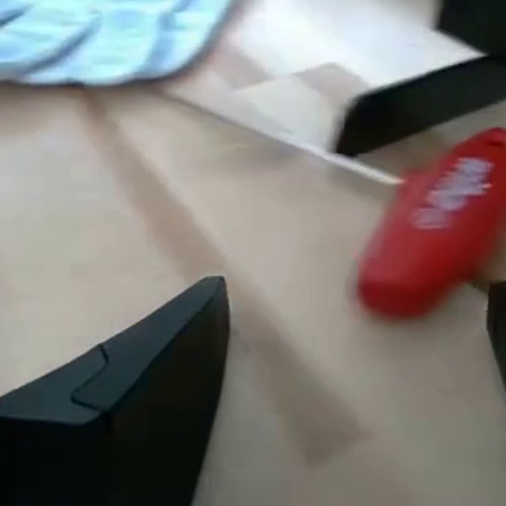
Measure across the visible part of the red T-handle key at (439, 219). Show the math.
Physical size: about 2.7 cm
Edge pixels: (397, 195), (492, 249)
Size in pixels = sqrt((492 - 397)^2 + (249 - 195)^2) = 109 px
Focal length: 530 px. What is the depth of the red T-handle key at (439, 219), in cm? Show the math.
Depth = focal length * physical size / size in pixels = 530 * 2.7 / 109 = 13.1 cm
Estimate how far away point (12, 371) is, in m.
0.117
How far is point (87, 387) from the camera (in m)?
0.063
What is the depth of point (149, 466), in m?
0.068
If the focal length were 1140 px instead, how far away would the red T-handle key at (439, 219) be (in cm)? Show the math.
Depth = focal length * physical size / size in pixels = 1140 * 2.7 / 109 = 28.2 cm
